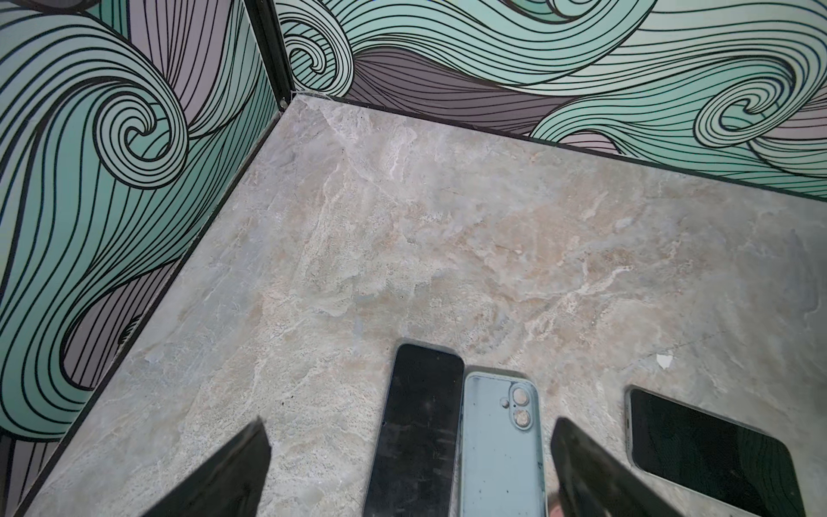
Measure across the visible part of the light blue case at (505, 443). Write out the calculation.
True span ≈ 7.7 cm
Endpoints: (461, 443), (541, 443)
Span in the image = 541 − 461 = 80 px
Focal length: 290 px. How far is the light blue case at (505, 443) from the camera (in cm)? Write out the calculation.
Distance = focal length × true span / span in the image = 290 × 7.7 / 80 = 27.9 cm
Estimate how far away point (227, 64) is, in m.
0.411
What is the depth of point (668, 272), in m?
0.378
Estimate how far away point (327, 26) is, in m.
0.450
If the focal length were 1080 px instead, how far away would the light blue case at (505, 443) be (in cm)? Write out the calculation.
Distance = focal length × true span / span in the image = 1080 × 7.7 / 80 = 104.0 cm
